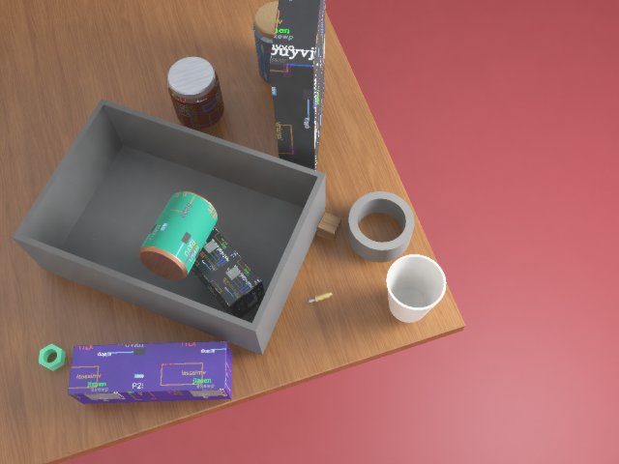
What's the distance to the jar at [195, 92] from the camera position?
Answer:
108.6 cm
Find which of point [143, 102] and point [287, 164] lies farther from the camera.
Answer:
point [143, 102]
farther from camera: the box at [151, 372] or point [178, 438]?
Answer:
point [178, 438]
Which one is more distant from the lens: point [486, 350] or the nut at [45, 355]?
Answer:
point [486, 350]
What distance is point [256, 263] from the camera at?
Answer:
106.1 cm
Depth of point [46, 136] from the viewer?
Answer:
117.3 cm
